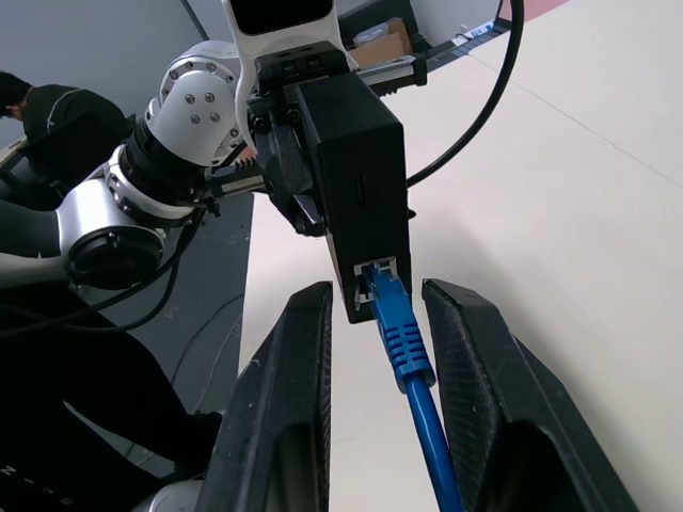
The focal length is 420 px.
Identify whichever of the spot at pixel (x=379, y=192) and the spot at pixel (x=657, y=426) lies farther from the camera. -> The spot at pixel (x=657, y=426).
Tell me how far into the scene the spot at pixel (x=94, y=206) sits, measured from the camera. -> 0.285 m.
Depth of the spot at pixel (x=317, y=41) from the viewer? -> 0.174 m.
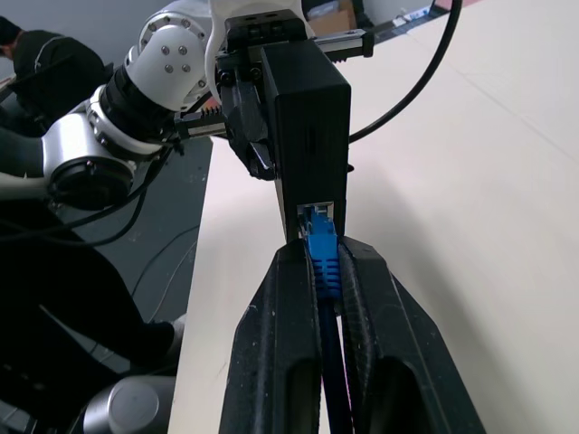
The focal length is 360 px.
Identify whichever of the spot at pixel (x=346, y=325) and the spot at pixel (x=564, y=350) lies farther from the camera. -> The spot at pixel (x=564, y=350).
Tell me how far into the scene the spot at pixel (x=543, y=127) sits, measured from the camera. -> 0.355 m.
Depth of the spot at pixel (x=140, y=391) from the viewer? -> 0.421 m.
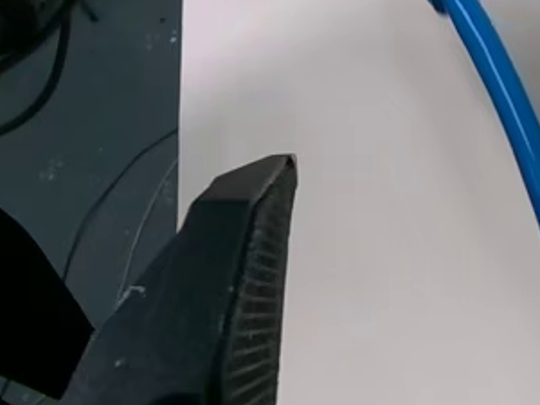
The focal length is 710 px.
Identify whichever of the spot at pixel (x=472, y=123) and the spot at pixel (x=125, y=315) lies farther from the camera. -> The spot at pixel (x=472, y=123).
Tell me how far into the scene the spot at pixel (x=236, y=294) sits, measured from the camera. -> 0.067 m.
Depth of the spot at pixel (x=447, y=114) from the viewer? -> 0.335 m.
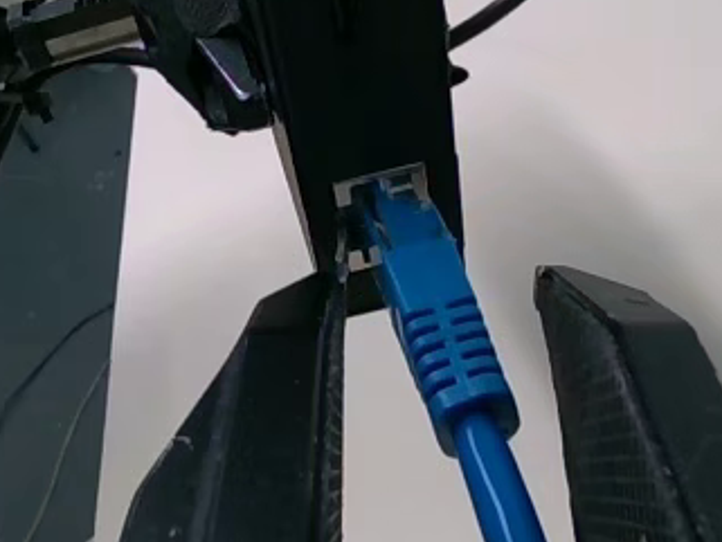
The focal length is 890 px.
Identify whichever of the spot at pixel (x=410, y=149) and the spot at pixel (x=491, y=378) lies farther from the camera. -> The spot at pixel (x=410, y=149).
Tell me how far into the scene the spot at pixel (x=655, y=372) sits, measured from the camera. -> 0.072 m.
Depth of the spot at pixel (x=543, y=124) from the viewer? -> 0.391 m.
